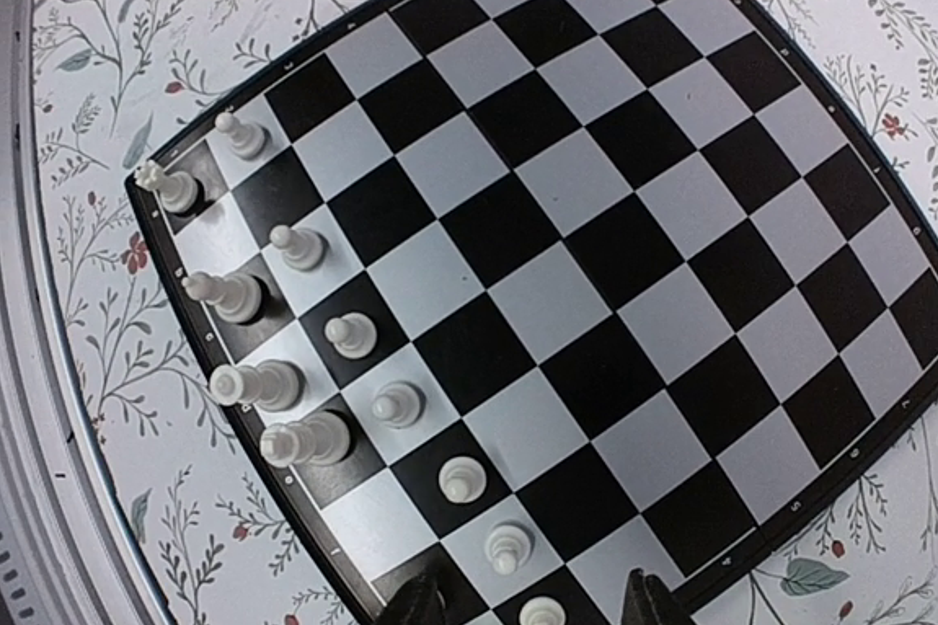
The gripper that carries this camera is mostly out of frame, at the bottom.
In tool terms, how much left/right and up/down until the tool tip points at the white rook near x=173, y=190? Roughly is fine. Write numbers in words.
Left: fourteen centimetres, then up: five centimetres
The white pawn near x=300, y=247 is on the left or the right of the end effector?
Left
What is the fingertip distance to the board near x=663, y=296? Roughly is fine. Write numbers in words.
Twelve centimetres
